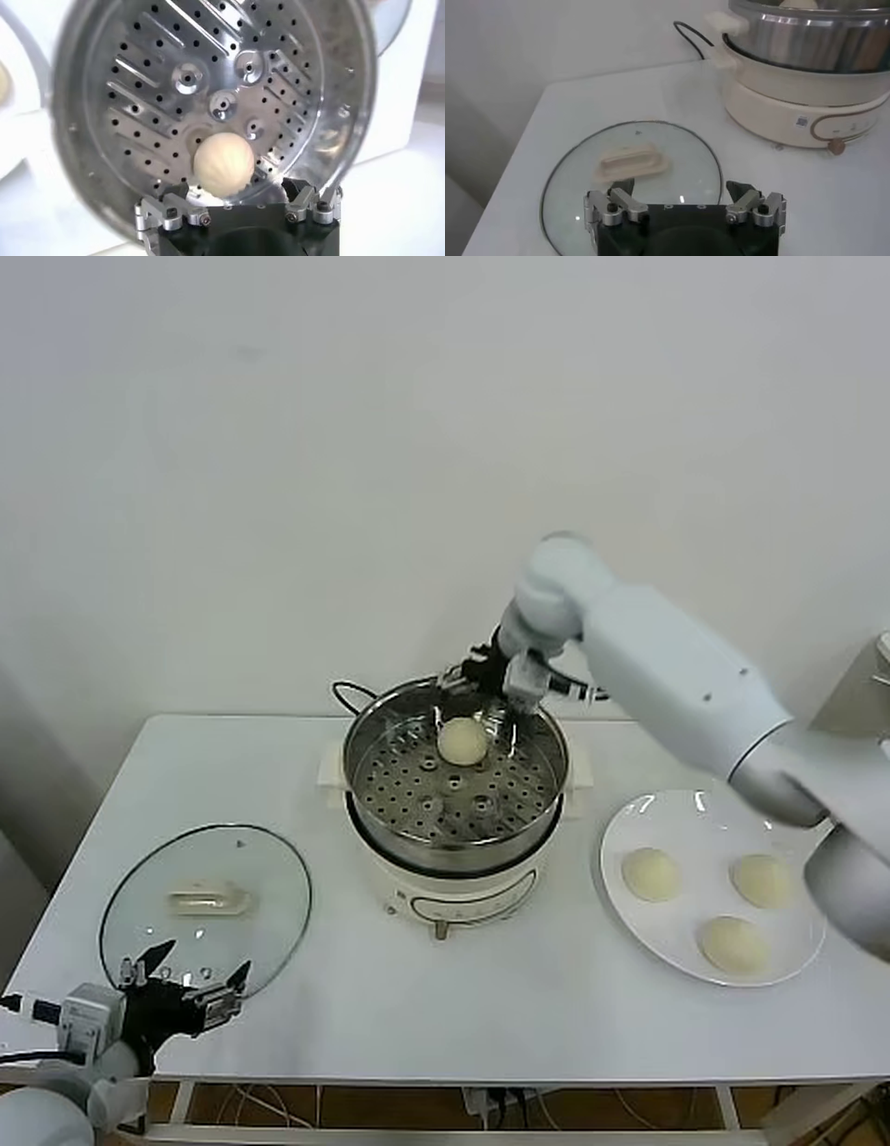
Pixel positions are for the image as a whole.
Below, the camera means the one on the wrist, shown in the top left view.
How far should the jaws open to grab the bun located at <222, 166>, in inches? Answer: About 2.6 inches, judging by the image.
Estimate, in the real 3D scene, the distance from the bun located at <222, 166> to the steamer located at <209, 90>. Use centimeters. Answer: Best guess: 8.2 centimeters.
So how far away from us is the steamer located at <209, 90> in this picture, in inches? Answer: 9.8 inches or so.
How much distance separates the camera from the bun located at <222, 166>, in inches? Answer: 9.2 inches or so.
